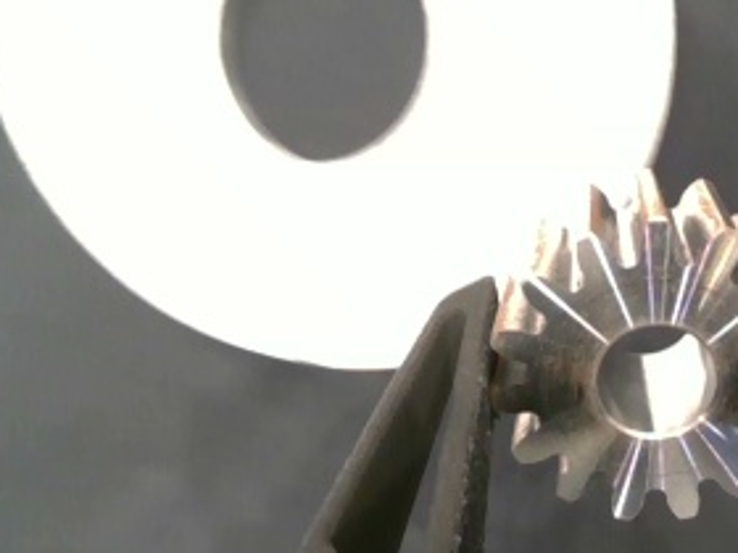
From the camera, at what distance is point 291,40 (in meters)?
0.190

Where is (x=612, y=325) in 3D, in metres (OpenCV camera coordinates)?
(0.030, 0.006, 0.102)

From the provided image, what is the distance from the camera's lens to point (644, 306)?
100mm

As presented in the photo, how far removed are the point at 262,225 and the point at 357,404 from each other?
4.6 cm

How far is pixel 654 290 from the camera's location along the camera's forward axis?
0.100m

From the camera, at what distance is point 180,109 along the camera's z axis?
19.3cm

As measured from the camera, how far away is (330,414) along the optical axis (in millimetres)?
206

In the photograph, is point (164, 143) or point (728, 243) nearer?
point (728, 243)

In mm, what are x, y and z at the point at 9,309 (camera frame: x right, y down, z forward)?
(-82, 9, 225)

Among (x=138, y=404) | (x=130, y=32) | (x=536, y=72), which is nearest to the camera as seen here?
(x=536, y=72)

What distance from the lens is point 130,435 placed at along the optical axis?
0.731 ft

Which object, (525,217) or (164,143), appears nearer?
(525,217)

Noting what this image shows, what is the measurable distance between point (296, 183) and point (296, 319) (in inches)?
1.15

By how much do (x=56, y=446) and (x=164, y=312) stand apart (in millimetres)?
47

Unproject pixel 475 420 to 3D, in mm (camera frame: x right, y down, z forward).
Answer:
(12, 16, 93)

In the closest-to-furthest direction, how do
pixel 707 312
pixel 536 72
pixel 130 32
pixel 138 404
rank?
1. pixel 707 312
2. pixel 536 72
3. pixel 130 32
4. pixel 138 404

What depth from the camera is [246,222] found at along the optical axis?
193 mm

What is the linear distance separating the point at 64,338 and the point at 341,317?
2.87 inches

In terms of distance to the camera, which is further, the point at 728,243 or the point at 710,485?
the point at 710,485

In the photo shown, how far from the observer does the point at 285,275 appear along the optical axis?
0.192 m

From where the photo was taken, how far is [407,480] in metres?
0.090

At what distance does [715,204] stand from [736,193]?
0.068 metres
